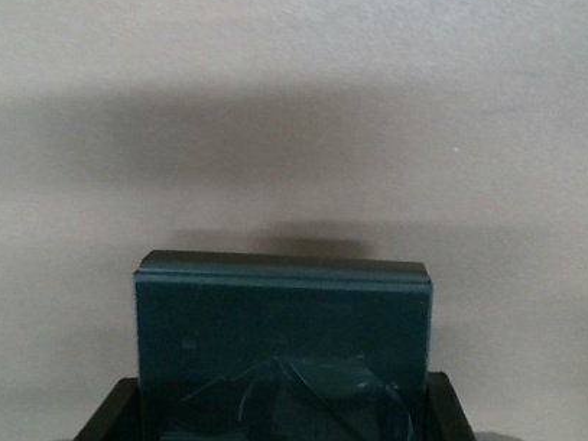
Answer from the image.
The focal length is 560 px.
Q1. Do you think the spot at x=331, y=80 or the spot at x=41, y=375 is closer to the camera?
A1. The spot at x=331, y=80

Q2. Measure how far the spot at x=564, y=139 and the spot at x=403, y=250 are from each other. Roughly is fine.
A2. 6 cm

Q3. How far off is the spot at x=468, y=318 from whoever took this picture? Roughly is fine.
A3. 18 cm

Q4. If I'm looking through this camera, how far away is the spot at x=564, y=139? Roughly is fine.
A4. 16 cm

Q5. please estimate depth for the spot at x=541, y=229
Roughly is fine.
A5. 17 cm

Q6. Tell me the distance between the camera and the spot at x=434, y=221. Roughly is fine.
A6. 17 cm

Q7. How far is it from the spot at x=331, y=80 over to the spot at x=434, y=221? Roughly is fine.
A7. 5 cm

